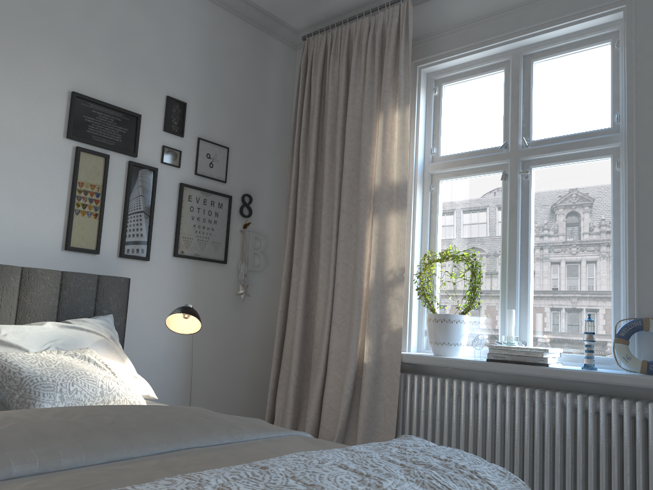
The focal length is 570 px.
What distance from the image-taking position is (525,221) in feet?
9.21

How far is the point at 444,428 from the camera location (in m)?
2.69

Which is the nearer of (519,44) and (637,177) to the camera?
(637,177)

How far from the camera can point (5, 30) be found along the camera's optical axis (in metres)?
2.50

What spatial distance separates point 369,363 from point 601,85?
1.74 meters

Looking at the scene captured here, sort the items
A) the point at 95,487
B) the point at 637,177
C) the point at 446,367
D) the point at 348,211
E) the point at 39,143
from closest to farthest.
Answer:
the point at 95,487 < the point at 637,177 < the point at 39,143 < the point at 446,367 < the point at 348,211

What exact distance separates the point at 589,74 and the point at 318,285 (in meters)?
1.73

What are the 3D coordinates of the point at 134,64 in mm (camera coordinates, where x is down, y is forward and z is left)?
(-1003, 2977, 1012)

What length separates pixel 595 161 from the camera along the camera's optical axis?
2.65 meters

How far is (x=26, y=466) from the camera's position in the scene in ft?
3.77

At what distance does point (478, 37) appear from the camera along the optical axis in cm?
298

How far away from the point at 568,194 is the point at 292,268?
1537 mm

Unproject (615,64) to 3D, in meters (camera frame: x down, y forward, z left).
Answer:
(-0.89, 2.62, -1.34)

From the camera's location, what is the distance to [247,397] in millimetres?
3487

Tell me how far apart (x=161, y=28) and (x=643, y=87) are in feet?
7.96

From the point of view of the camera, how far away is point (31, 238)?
256cm

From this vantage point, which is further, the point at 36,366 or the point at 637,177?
the point at 637,177

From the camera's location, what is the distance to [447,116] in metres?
3.21

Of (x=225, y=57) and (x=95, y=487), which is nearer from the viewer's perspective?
(x=95, y=487)

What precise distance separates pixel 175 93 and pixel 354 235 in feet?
4.21

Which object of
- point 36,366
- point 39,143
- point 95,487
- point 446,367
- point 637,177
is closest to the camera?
point 95,487

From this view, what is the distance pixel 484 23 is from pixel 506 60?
0.74 ft

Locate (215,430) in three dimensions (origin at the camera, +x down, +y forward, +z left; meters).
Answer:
(0.48, 1.55, 0.30)
